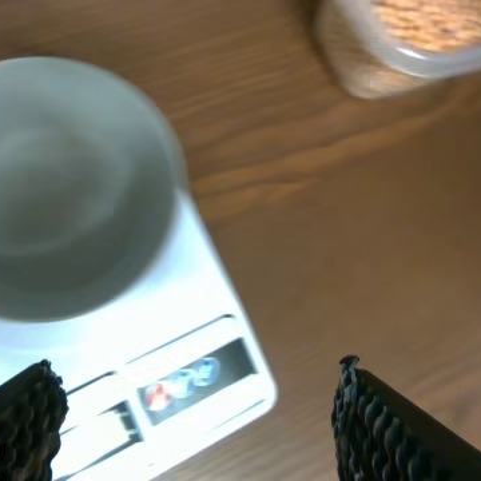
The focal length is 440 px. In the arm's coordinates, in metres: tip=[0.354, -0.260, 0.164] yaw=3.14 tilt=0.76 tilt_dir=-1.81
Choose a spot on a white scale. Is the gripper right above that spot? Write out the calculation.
White scale: at (150, 416)
Going straight down, the gripper lands at: (141, 375)
Gap right in the picture ≈ 0.006 m
Gap up in the picture ≈ -0.022 m
Picture right, in the arm's axes = (cos(yaw), sin(yaw)) = (cos(3.14), sin(3.14)) = (-1.000, 0.002)
Picture up, in the arm's axes = (-sin(yaw), cos(yaw)) = (-0.002, -1.000)
Move = gap right · picture right + gap up · picture up = 0.006 · (-1.000, 0.002) + (-0.022) · (-0.002, -1.000) = (-0.006, 0.022) m
Goal = tip + move = (0.354, -0.260) + (-0.006, 0.022) = (0.348, -0.238) m
Distance to move = √((-0.006)² + 0.022²) = 0.023 m
Lined up (within 0.02 m)? 0.023 ≥ 0.02, so no
